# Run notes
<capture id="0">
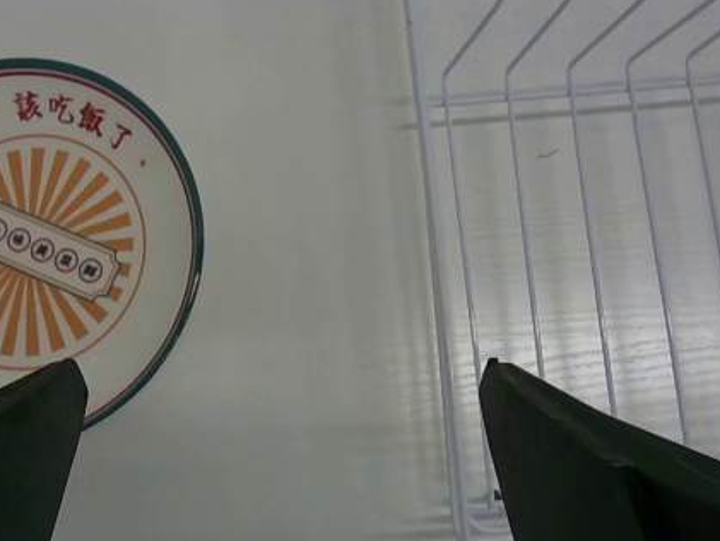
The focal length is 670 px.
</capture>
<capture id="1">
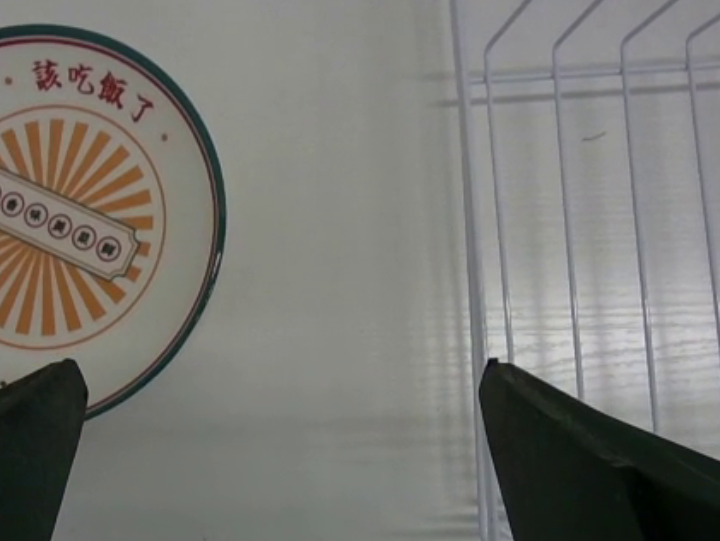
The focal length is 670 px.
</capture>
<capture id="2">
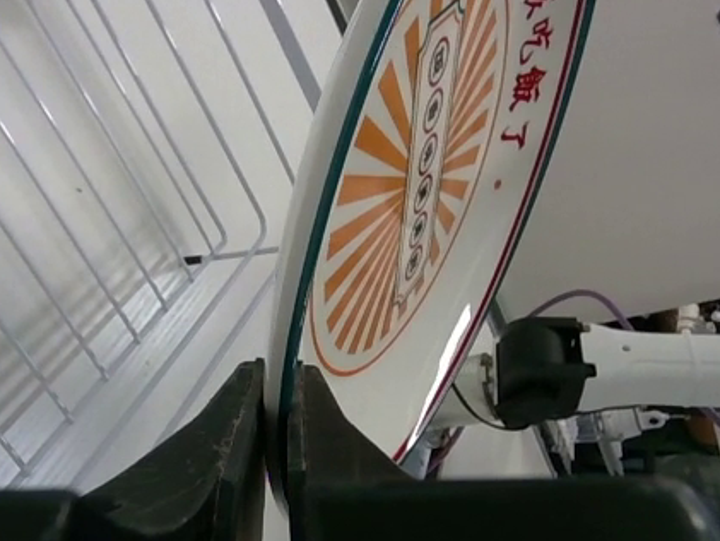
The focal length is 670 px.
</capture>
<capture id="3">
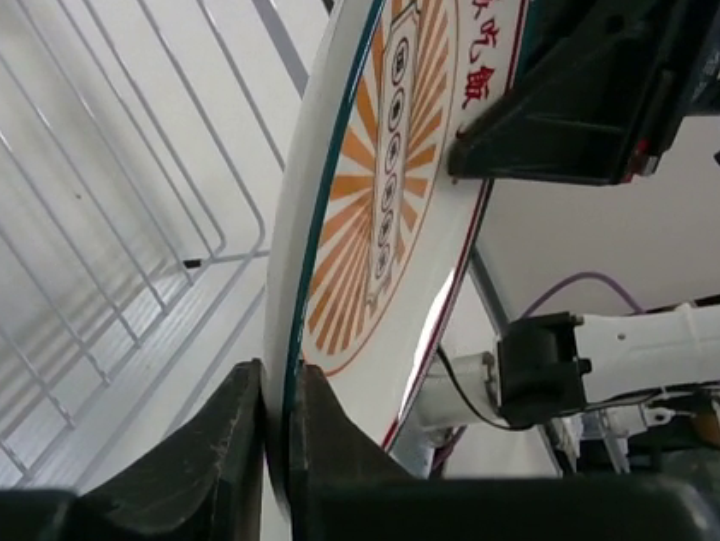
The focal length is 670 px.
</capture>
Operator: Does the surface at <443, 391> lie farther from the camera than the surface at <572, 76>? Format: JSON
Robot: {"value": true}
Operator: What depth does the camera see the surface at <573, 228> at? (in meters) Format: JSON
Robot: {"value_m": 0.912}
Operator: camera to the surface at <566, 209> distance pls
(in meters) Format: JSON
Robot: {"value_m": 0.906}
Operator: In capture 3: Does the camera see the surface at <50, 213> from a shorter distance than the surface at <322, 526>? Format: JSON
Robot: {"value": false}
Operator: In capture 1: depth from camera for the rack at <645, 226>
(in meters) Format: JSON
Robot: {"value_m": 0.328}
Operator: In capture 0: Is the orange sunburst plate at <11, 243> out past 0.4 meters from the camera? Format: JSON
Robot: {"value": false}
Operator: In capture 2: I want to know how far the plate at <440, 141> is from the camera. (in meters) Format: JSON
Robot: {"value_m": 0.196}
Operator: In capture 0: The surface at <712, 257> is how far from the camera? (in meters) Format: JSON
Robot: {"value_m": 0.350}
